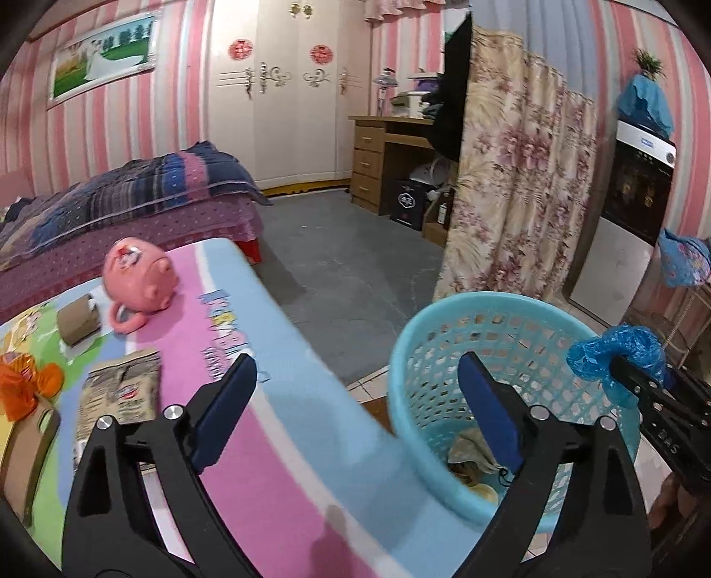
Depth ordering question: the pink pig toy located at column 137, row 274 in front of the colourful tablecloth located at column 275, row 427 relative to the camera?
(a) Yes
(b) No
b
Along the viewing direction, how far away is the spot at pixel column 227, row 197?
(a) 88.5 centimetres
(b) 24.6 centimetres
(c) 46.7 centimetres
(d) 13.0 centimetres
a
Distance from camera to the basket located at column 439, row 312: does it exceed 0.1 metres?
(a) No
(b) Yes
b
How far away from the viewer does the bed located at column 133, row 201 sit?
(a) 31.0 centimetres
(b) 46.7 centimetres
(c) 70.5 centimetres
c
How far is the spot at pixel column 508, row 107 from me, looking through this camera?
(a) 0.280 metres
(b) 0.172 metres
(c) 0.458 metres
c
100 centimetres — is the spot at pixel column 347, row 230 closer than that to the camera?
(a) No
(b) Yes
a
